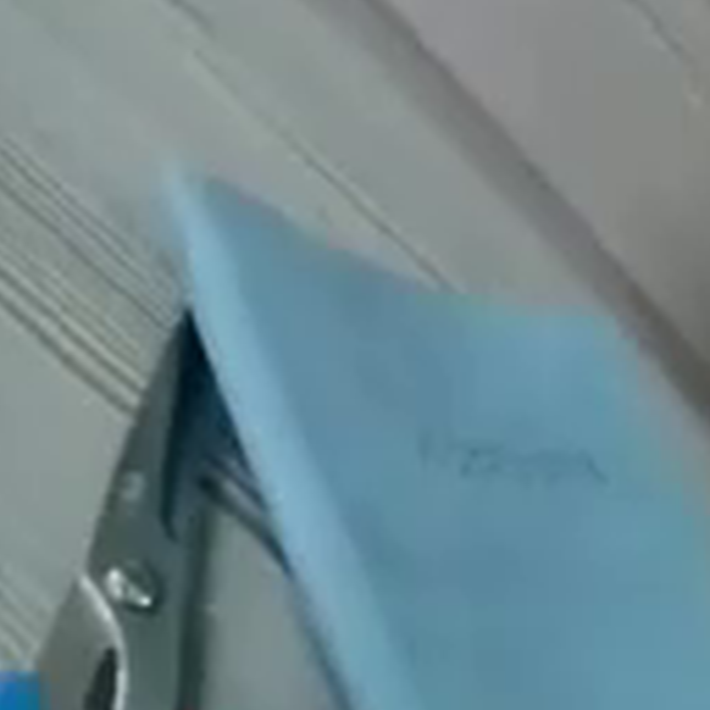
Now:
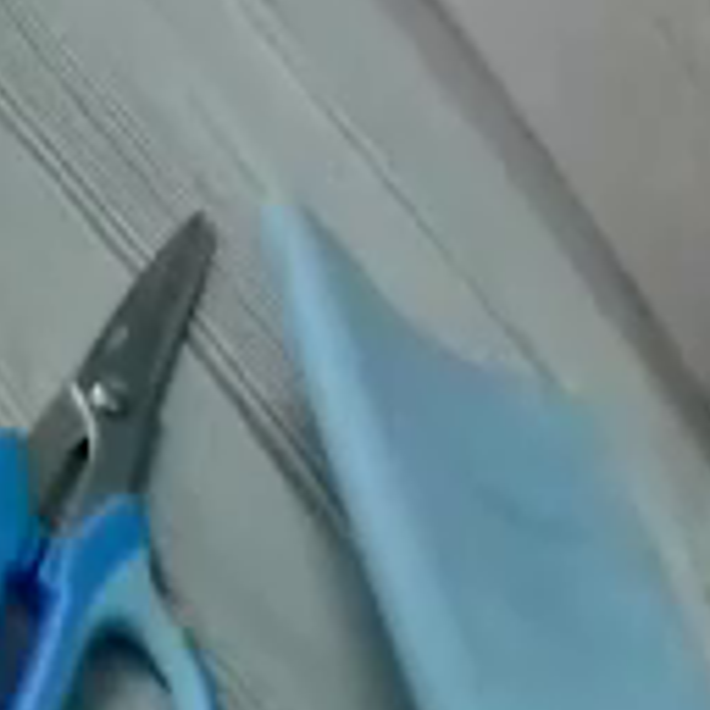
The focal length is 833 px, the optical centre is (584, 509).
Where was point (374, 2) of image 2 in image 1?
[319, 15]
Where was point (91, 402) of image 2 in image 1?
[110, 597]
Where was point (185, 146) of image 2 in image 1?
[142, 218]
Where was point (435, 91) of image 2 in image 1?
[402, 107]
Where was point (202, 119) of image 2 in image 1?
[156, 180]
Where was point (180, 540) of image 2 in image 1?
out of view
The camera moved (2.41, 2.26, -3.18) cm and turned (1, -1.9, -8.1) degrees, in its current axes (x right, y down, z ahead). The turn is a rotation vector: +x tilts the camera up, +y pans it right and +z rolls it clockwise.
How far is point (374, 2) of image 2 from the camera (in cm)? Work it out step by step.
In image 1: (319, 15)
Lens distortion: too large to triangulate
Depth by eye ≈ 29.6 cm
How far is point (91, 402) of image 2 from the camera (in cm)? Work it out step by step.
In image 1: (110, 597)
Lens distortion: too large to triangulate
Depth by eye ≈ 13.4 cm
